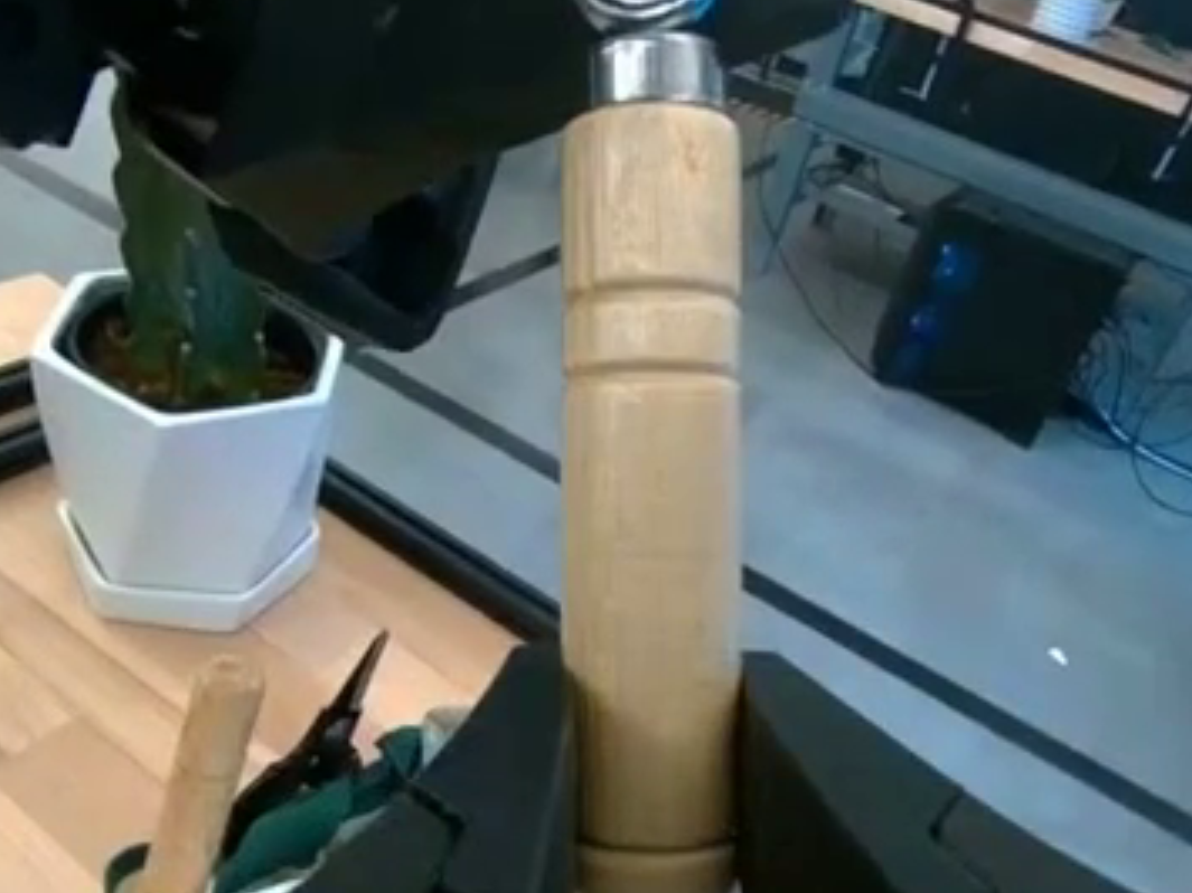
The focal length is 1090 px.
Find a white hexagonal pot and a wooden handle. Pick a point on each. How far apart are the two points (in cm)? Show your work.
White hexagonal pot: pixel (193, 488), depth ≈ 48.1 cm
Wooden handle: pixel (230, 686), depth ≈ 25.8 cm
Difference across the image ≈ 9.8 cm
Depth difference = 48.1 - 25.8 = 22.3 cm
Straight-line distance = √(difference across the image² + depth difference²) = √(9.8² + 22.3²) = 24.4 cm
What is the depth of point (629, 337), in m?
0.10
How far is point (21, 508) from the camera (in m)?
0.59
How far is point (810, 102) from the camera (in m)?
3.07
